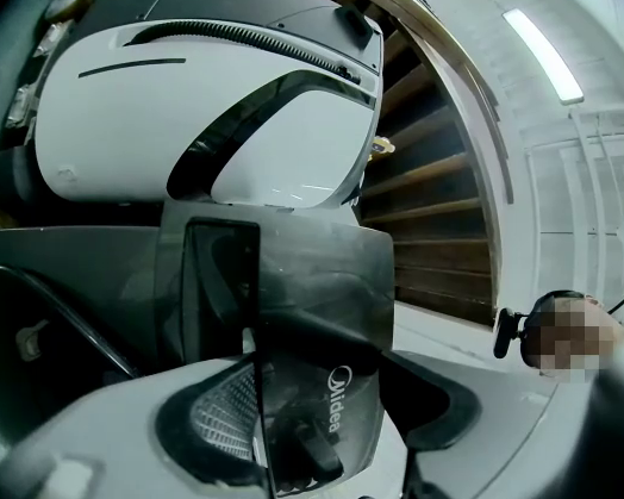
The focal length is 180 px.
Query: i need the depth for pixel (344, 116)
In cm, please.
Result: 36.1cm
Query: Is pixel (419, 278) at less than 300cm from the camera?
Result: yes
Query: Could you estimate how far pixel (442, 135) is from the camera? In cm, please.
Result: 87.5cm
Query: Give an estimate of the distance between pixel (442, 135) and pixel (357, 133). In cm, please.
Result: 95.5cm
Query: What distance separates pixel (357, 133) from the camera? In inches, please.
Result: 15.3in
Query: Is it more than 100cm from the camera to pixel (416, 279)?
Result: yes
